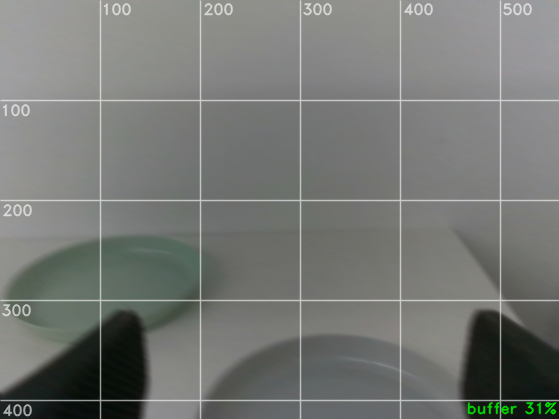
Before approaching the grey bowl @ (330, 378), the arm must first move 3 centimetres right and 19 centimetres down.
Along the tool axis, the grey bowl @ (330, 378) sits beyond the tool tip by 23 centimetres.
